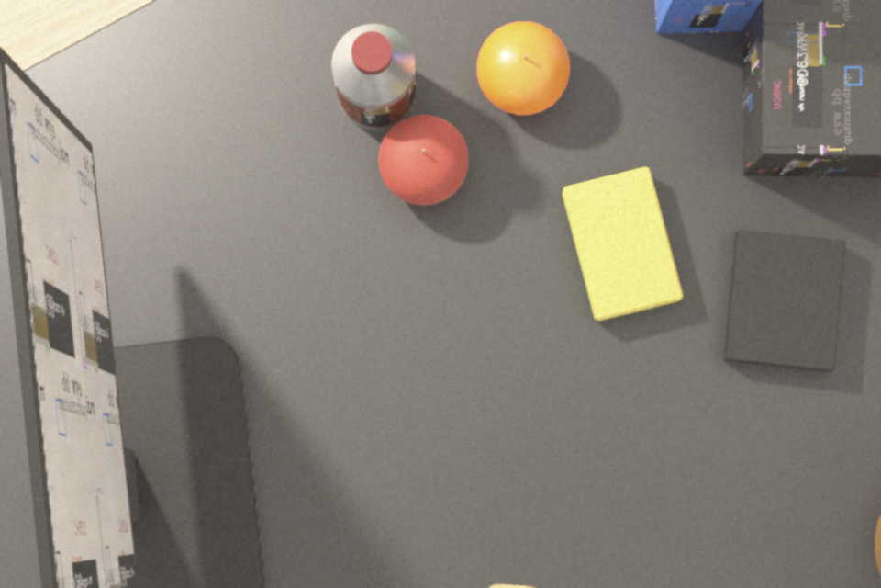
measured depth of the sponge located at 621,244 - 1.54 m
depth of the bottle located at 374,76 - 1.46 m
pixel 362,100 depth - 1.48 m
pixel 600,241 camera range - 1.54 m
pixel 633,303 depth (from camera) - 1.54 m
range to pixel 731,283 - 1.55 m
distance from pixel 273,133 to the bottle located at 374,76 - 0.15 m
pixel 748,111 z distance from camera - 1.55 m
